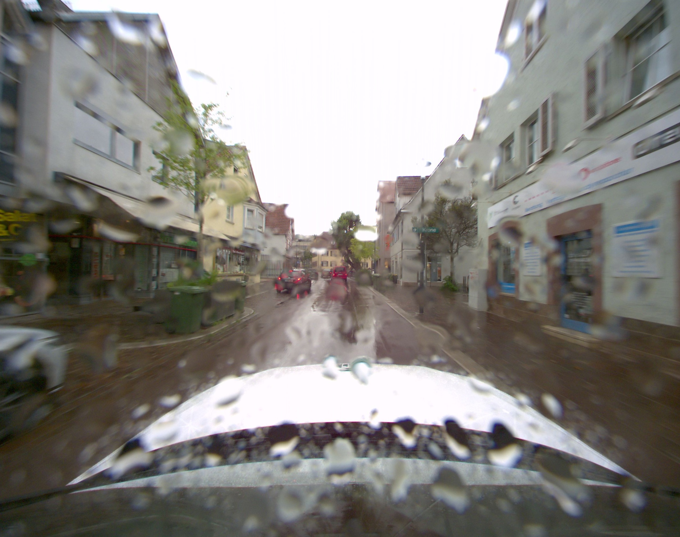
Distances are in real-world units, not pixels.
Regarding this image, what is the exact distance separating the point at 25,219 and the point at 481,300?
1362 centimetres

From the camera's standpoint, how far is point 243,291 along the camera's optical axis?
8601 millimetres

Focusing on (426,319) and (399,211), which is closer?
(426,319)

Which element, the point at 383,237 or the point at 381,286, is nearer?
the point at 381,286

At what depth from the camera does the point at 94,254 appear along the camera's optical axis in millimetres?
8926

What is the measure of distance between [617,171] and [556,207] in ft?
4.69

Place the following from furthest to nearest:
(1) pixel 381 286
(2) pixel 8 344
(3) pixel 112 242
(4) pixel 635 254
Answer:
(1) pixel 381 286, (3) pixel 112 242, (4) pixel 635 254, (2) pixel 8 344

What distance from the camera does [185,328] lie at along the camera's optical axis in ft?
19.1

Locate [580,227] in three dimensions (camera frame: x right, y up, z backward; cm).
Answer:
(473, 78, -510)

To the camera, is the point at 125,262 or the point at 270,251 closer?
the point at 125,262

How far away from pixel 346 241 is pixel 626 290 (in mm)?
36915

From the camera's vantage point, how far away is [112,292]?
36.9 ft

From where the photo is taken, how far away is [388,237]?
3827 cm

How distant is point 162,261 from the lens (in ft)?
37.9

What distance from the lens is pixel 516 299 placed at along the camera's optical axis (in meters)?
7.23

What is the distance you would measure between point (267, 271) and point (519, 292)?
98.8 feet

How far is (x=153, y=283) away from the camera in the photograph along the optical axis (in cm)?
1093

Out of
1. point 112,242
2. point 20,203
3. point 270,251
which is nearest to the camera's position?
point 20,203

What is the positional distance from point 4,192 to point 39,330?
6693 mm

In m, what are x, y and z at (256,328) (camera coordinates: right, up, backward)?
(-2.25, -1.55, -6.49)

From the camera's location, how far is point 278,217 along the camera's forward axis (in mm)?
35722

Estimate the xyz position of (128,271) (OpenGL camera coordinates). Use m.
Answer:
(-8.73, -0.19, -10.25)

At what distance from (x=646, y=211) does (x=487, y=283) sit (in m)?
5.24
